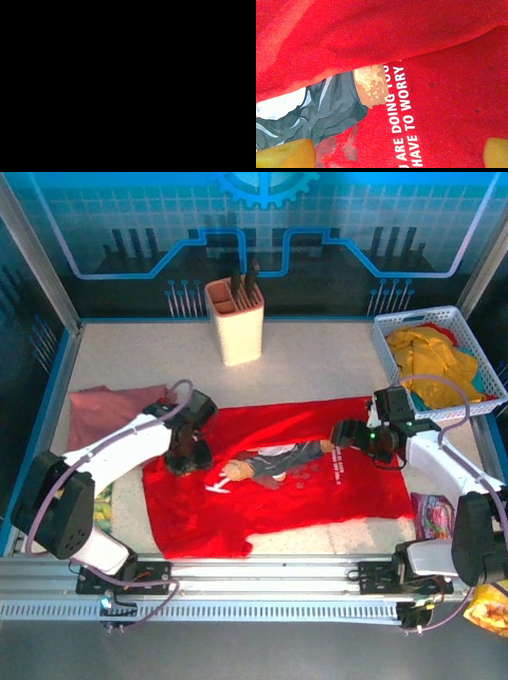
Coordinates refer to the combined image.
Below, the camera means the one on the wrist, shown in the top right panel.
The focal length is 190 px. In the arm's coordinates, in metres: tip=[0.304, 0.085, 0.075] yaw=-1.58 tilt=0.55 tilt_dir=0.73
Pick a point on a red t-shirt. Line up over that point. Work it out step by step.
Red t-shirt: at (474, 81)
Spot straight below the gripper: (429, 116)
Offset right in the picture ≈ 0.032 m
Offset up in the picture ≈ 0.028 m
Picture right, in the arm's axes = (cos(yaw), sin(yaw)) = (cos(-1.58), sin(-1.58)) = (-0.009, -1.000)
Picture up, in the arm's axes = (-sin(yaw), cos(yaw)) = (1.000, -0.009)
Move = offset right × picture right + offset up × picture up = 0.032 × (-0.009, -1.000) + 0.028 × (1.000, -0.009) = (0.028, -0.032) m
Target = tip + move = (0.304, 0.085) + (0.028, -0.032) = (0.332, 0.053) m
Distance to move = √(0.028² + (-0.032)²) = 0.043 m
Already lined up (within 0.02 m)? 0.043 ≥ 0.02, so no
